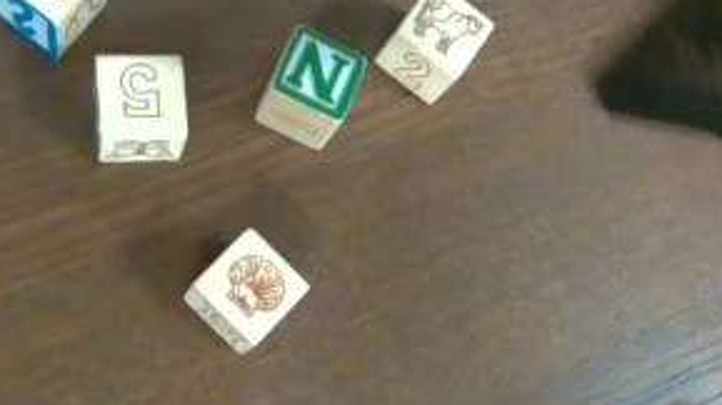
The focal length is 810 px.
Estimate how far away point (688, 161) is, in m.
0.37
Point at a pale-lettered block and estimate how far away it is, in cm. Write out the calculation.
Position in the image: (248, 291)
Edges: (216, 261), (279, 324)
Size in pixels = sqrt((279 - 216)^2 + (324 - 261)^2) = 89 px
Physical size ≈ 3.1 cm
Distance = focal length * physical size / size in pixels = 810 * 3.1 / 89 = 28.2 cm
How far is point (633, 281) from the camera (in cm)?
35.6
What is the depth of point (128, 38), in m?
0.32
